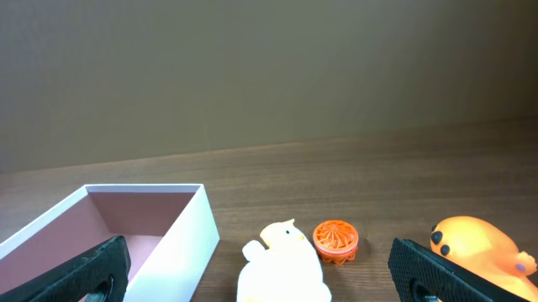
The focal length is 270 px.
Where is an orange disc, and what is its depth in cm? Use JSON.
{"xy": [334, 233], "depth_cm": 32.4}
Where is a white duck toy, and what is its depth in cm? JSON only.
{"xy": [281, 276], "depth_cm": 23.9}
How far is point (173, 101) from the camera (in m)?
0.617
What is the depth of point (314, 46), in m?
0.543
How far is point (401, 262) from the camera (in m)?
0.089
